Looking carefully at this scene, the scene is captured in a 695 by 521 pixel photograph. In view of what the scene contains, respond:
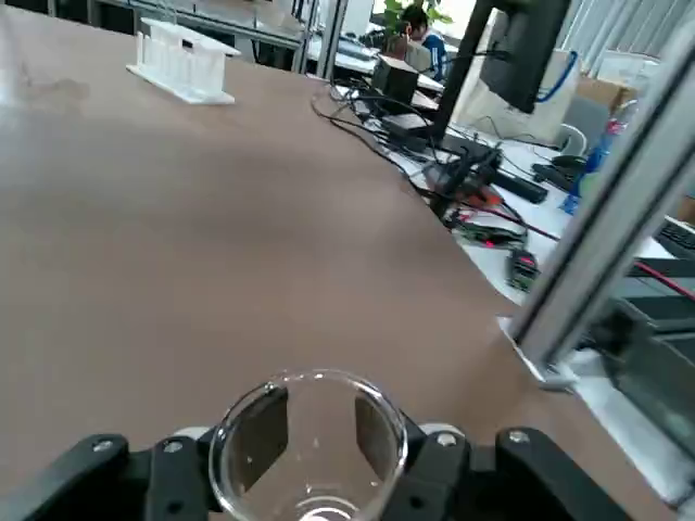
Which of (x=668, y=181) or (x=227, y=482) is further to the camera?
(x=668, y=181)

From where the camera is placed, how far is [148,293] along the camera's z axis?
0.308 m

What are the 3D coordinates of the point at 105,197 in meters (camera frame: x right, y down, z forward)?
(-0.237, -0.064, 0.407)

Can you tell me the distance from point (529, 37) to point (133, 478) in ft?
2.892

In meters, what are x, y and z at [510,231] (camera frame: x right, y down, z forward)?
(0.229, -0.043, 0.595)

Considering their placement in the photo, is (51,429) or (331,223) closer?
(51,429)

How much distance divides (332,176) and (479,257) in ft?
0.785

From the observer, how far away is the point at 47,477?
0.287 feet

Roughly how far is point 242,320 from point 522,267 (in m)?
0.349

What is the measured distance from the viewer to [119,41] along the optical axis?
104.2cm

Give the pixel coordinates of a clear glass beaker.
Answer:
(311, 439)

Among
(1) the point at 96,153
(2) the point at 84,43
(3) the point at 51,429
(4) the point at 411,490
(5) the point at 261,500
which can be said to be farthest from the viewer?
(2) the point at 84,43

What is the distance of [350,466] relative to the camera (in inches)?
5.78

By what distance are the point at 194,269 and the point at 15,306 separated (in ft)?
0.390

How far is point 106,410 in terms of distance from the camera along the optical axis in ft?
0.734

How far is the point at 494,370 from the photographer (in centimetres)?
33.4

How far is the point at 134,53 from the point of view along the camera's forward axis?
3.186ft

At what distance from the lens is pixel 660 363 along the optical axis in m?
0.330
